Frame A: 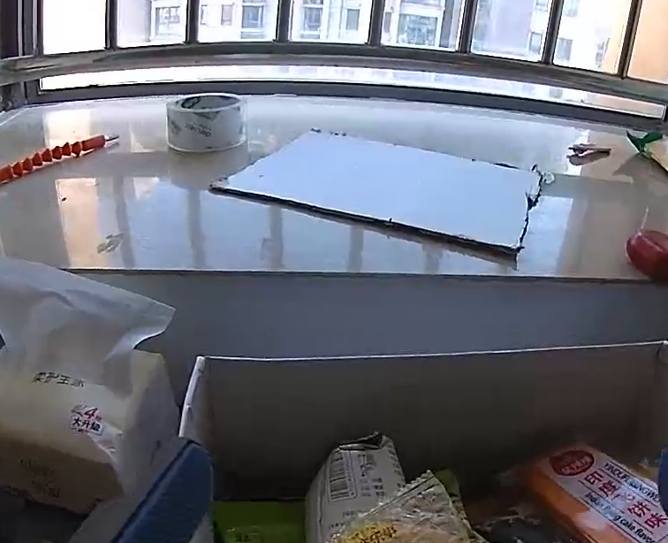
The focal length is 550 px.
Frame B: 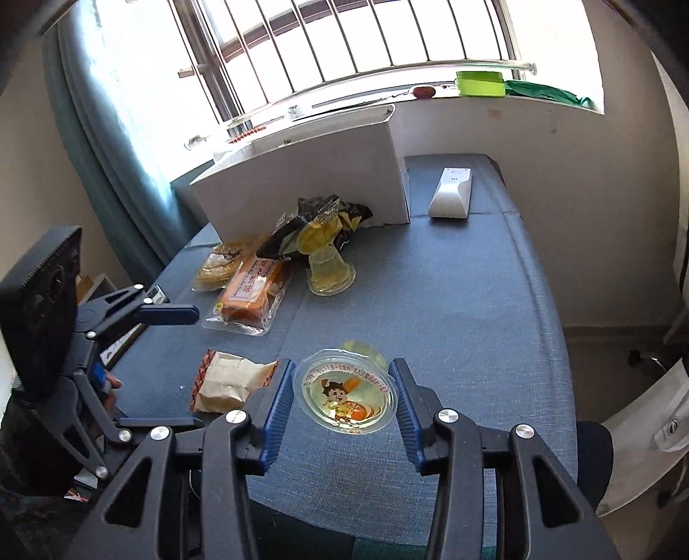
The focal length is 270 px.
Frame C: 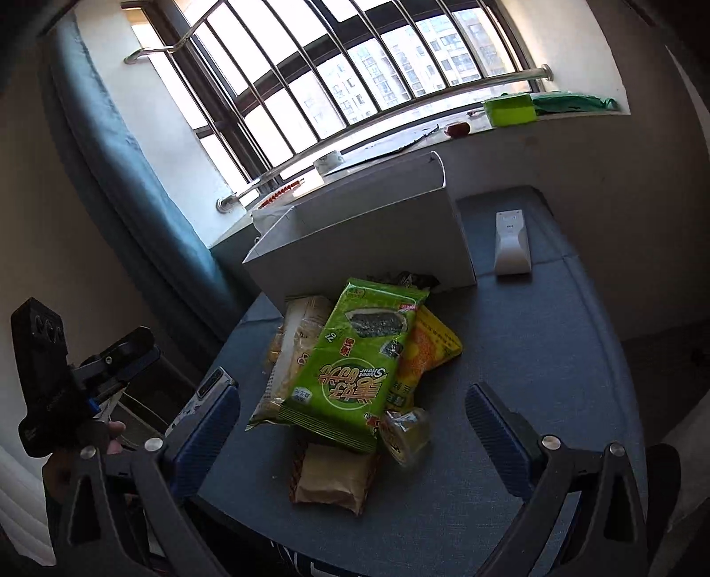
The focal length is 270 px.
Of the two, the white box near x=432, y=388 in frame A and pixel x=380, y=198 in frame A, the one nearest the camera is the white box near x=432, y=388 in frame A.
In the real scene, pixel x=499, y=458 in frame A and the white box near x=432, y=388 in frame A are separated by 0.078 m, point to point.
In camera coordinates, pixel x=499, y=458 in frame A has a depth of 0.322 m.
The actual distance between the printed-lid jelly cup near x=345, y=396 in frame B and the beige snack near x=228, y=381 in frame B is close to 0.111 m.
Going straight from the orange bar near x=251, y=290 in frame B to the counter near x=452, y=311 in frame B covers 0.189 m.
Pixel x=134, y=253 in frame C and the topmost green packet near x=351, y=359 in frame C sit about 0.810 m from each other.
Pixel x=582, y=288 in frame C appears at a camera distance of 0.203 m.
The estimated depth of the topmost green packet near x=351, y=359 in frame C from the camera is 0.209 m.
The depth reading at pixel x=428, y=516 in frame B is 0.100 m.
